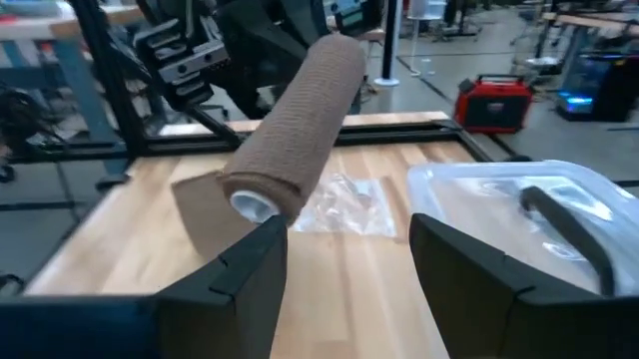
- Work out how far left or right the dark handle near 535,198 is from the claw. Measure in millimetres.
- right 165 millimetres
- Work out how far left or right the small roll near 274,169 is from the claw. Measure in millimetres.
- left 28 millimetres
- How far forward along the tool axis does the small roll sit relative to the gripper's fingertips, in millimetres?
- 22 millimetres
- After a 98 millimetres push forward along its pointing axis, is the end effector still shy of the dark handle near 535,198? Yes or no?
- yes
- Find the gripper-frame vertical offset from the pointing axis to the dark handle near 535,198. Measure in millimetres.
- down 52 millimetres
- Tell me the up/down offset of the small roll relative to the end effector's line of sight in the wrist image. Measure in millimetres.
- up 15 millimetres
